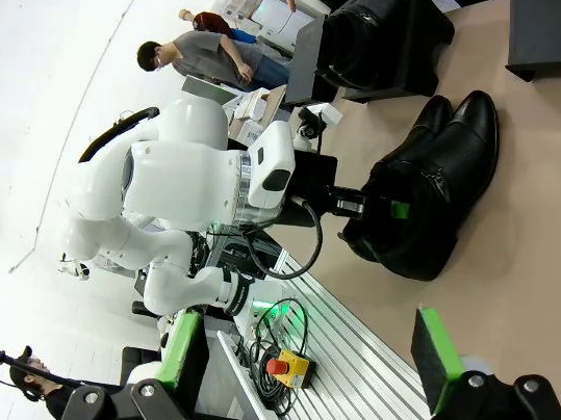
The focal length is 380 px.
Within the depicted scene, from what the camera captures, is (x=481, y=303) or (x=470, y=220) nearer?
(x=481, y=303)

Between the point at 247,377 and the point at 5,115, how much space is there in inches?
129.82

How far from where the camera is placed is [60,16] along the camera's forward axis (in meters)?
2.670

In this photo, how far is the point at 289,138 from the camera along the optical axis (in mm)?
383

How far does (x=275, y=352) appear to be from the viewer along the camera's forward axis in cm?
97.6

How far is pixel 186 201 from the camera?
1.253ft

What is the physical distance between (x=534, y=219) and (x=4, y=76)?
12.622 ft

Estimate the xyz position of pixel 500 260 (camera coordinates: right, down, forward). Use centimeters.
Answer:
(24.9, 5.7, 37.5)

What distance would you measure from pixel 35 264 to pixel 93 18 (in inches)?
93.43

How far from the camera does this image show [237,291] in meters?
1.067

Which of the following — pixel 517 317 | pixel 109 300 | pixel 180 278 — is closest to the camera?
pixel 517 317

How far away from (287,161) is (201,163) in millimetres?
89

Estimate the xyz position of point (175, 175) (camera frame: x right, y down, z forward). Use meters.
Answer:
(-0.107, -0.036, 0.373)

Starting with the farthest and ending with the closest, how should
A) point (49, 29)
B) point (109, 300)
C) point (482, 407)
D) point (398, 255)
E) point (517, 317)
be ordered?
1. point (109, 300)
2. point (49, 29)
3. point (398, 255)
4. point (517, 317)
5. point (482, 407)

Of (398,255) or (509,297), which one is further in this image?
(398,255)

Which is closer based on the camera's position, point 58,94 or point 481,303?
point 481,303

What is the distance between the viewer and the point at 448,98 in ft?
1.818

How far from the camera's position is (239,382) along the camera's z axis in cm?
101.0

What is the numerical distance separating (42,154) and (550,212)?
3673mm

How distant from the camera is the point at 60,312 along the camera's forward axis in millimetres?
2728

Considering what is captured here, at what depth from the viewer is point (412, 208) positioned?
427mm

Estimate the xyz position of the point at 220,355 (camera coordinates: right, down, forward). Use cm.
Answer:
(-21.0, 49.6, 121.8)

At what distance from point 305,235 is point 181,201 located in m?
0.477
